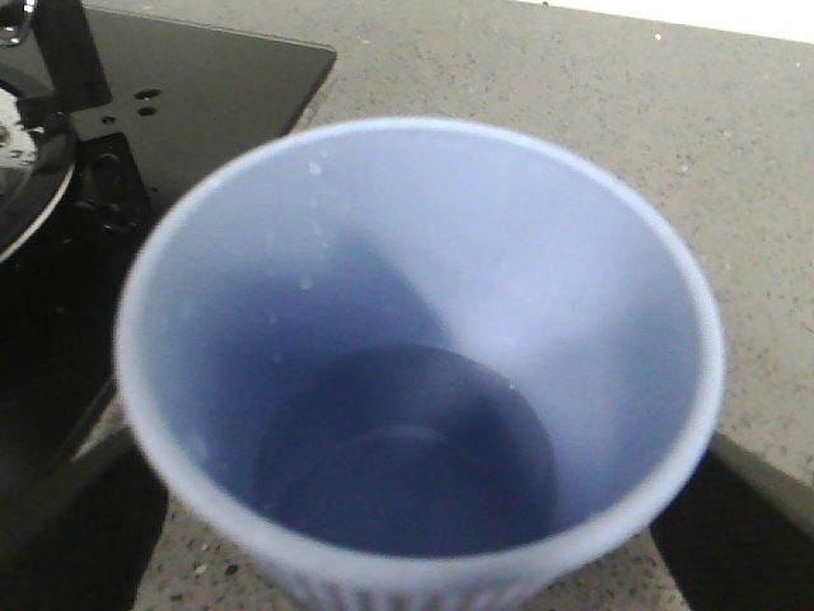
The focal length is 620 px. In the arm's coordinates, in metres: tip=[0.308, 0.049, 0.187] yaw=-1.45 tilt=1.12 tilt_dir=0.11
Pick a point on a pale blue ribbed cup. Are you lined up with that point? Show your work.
Pale blue ribbed cup: at (504, 287)
Spot straight below the gripper: (413, 554)
Offset right in the image ≈ 0.019 m
Offset up in the image ≈ 0.035 m
Image right, in the arm's axes = (cos(yaw), sin(yaw)) = (cos(-1.45), sin(-1.45)) = (0.121, -0.993)
Image up, in the arm's axes = (-sin(yaw), cos(yaw)) = (0.993, 0.121)
Move = offset right · image right + offset up · image up = 0.019 · (0.121, -0.993) + 0.035 · (0.993, 0.121) = (0.037, -0.015) m
Target = tip + move = (0.308, 0.049) + (0.037, -0.015) = (0.345, 0.034) m
Length of the move = √(0.037² + (-0.015)²) = 0.040 m
Lined up (within 0.02 m)? 0.040 ≥ 0.02, so no
